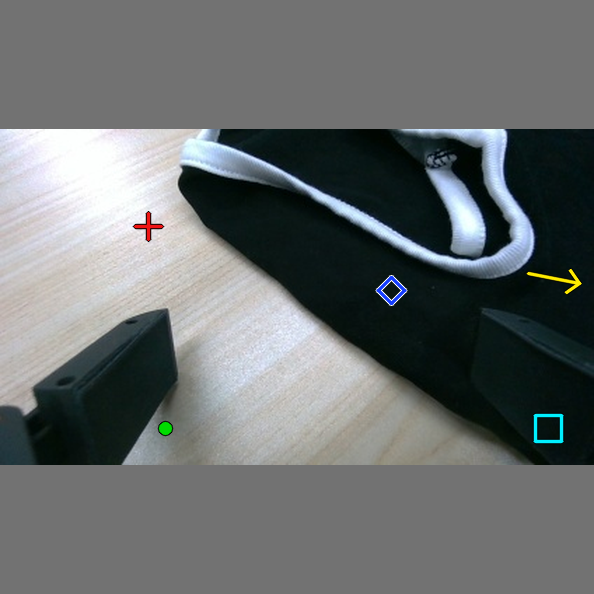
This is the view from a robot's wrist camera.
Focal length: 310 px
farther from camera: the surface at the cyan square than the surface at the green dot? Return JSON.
{"result": false}
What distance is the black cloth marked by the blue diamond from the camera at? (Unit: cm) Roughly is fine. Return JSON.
{"result_cm": 11}
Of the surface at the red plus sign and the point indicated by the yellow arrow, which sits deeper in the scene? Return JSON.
{"result": "surface at the red plus sign"}
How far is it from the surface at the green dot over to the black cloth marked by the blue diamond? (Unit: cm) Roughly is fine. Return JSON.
{"result_cm": 9}
